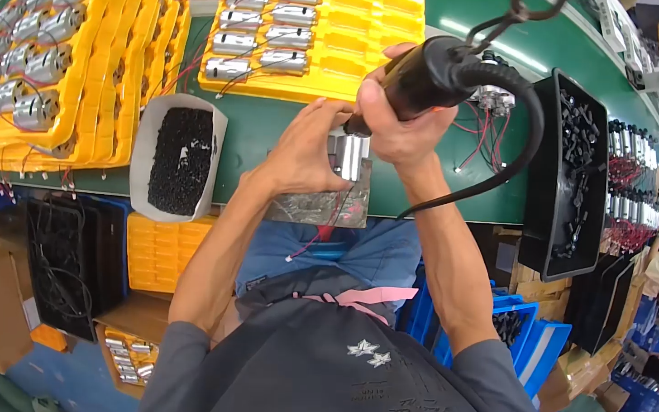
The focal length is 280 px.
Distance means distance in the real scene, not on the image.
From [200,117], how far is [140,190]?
0.127m

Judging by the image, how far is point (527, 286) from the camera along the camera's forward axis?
31.71 inches

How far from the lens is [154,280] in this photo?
725mm

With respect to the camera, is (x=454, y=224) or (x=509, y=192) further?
(x=509, y=192)

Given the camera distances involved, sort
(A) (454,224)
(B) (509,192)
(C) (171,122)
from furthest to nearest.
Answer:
(B) (509,192) → (C) (171,122) → (A) (454,224)

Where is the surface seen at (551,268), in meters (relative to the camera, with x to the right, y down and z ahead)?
(0.525, 0.152, 0.489)

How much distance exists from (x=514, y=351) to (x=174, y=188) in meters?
1.002

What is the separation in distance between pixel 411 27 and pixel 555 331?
4.359ft

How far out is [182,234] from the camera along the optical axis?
74.0cm

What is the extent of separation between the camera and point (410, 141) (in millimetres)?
200

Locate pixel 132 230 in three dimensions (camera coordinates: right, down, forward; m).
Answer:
(-0.588, 0.077, 0.674)

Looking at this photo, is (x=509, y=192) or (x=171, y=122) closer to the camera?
(x=171, y=122)

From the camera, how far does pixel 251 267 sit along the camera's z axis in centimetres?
51.5

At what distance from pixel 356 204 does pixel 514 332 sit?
746mm

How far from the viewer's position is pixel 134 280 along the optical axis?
0.685 m

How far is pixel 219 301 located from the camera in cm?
31.5

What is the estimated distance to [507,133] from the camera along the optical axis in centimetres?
43.0

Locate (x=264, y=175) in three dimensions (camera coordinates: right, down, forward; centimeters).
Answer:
(-7.3, -3.4, 30.7)

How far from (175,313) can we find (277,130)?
0.286m

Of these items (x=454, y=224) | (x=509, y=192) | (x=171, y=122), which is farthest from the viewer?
(x=509, y=192)

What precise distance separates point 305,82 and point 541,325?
1127mm

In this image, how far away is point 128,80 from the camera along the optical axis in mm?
226
